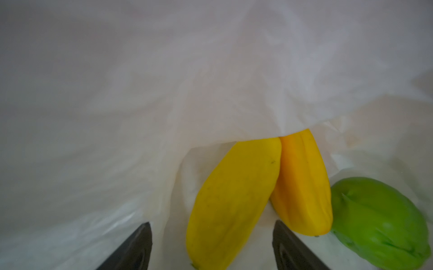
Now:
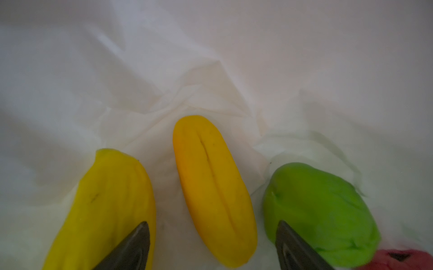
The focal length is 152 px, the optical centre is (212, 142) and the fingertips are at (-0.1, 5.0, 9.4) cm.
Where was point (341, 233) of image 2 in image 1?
[409, 236]
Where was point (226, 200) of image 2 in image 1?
[315, 183]
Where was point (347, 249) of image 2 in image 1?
[407, 251]
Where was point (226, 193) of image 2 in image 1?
[315, 179]
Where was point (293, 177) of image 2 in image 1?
[366, 186]
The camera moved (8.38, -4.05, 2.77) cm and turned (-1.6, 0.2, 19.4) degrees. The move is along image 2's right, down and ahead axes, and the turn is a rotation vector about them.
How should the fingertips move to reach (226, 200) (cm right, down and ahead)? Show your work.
Match in image 1: (315, 183)
Lens distortion: small
With the camera's turn undone = (315, 183) rotated by (1.6, -0.2, -19.4) degrees = (321, 142)
Parallax in x = 321 − 226 = 95 px
Pixels from centre = 321 − 212 = 109 px
Depth = (focal length × move right − pixels from centre × move ahead) ÷ parallax = (152 × 8.38 − 109 × 2.77) ÷ 95 = (1273.76 − 301.93) ÷ 95 = 971.83 ÷ 95 = 10.2 cm
Right of the camera ≈ 1.0 cm
Down from the camera ≈ 3.6 cm
From the fingertips = (right, down, depth) − fingertips = (1.0, 3.6, 10.2) − (-0.1, 5.0, 9.4) = (1.1, -1.4, 0.8) cm
If I closed now, would that point be between the fingertips? maybe
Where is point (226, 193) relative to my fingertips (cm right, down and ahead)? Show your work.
Match in image 1: (315, 179)
Lens distortion: small
With the camera's turn undone = (315, 179) rotated by (1.6, -0.2, -19.4) degrees = (320, 139)
Parallax in x = 320 − 226 = 94 px
Pixels from centre = 320 − 212 = 108 px
Depth = (focal length × move right − pixels from centre × move ahead) ÷ parallax = (152 × 8.38 − 108 × 2.77) ÷ 94 = (1273.76 − 299.16) ÷ 94 = 974.6 ÷ 94 = 10.4 cm
Right of the camera ≈ 1.0 cm
Down from the camera ≈ 3.2 cm
From the fingertips = (right, down, depth) − fingertips = (1.0, 3.2, 10.4) − (-0.1, 5.0, 9.4) = (1.1, -1.8, 1.0) cm
If I closed now, would that point be between the fingertips? no
